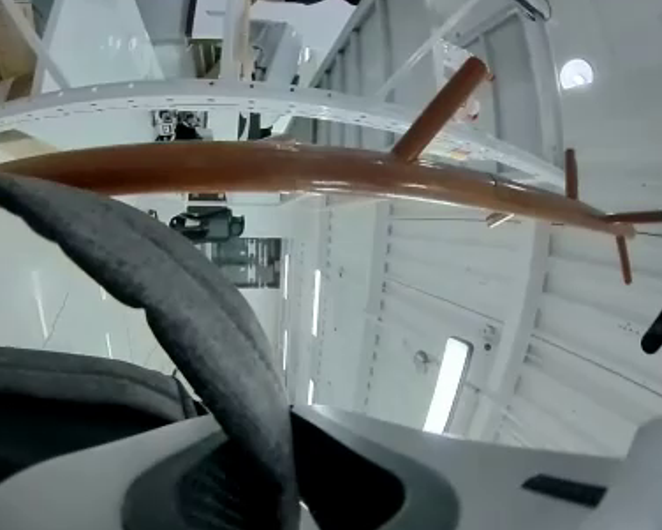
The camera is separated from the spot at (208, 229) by 268 centimeters.
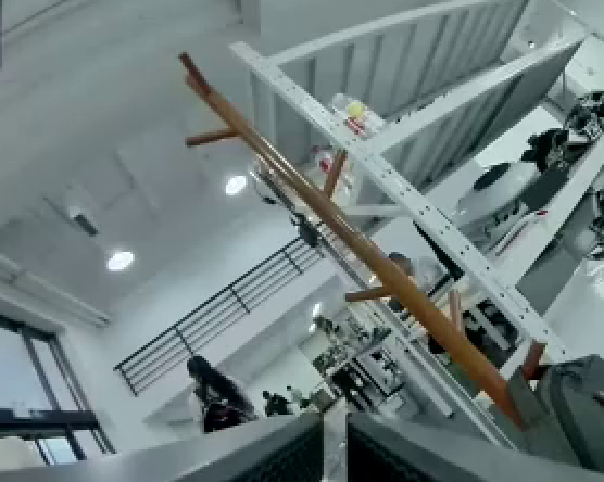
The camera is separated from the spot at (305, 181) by 51 centimeters.
